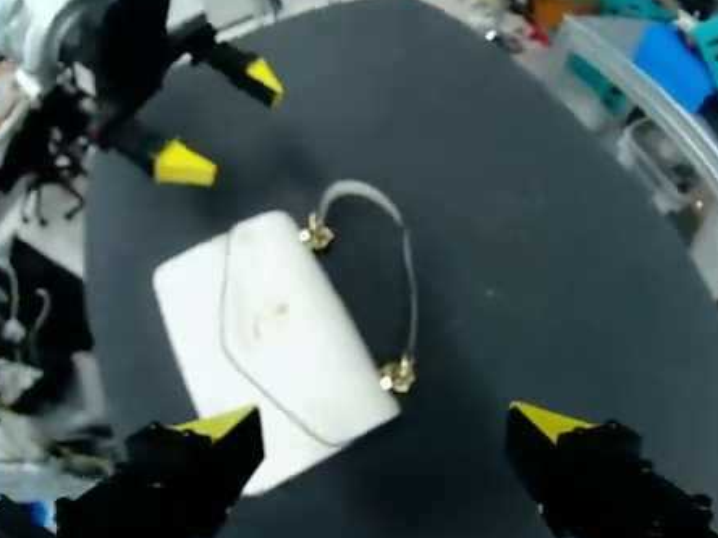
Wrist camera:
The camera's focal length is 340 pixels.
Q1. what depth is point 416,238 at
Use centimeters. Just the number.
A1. 32.1

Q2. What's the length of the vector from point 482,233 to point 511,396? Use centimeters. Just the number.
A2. 15.5

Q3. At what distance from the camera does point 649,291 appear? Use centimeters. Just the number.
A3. 27.0

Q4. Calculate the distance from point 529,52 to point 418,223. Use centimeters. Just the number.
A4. 191.9

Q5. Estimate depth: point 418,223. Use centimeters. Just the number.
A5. 32.7

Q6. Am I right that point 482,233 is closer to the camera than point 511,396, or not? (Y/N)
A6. N

